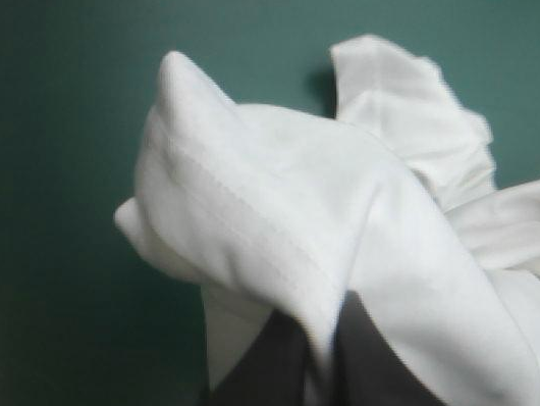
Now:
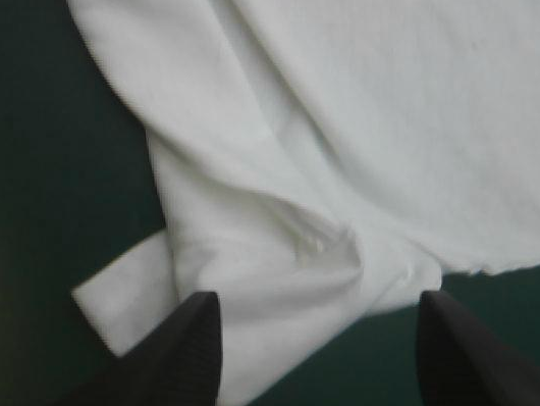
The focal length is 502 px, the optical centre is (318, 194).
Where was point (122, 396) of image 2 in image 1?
on the gripper
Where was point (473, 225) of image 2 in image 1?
out of view
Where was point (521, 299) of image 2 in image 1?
out of view
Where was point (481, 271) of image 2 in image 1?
out of view
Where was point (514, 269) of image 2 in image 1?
out of view
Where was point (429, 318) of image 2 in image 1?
on the gripper
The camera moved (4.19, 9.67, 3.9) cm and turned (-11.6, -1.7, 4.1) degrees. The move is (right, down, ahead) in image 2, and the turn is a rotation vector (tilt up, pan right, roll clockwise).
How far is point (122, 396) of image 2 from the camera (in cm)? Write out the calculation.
In image 1: it moves with the camera, so can't triangulate
Estimated depth: about 7.4 cm
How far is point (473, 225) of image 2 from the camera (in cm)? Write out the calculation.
In image 1: out of view, so can't triangulate
Estimated depth: about 27.7 cm
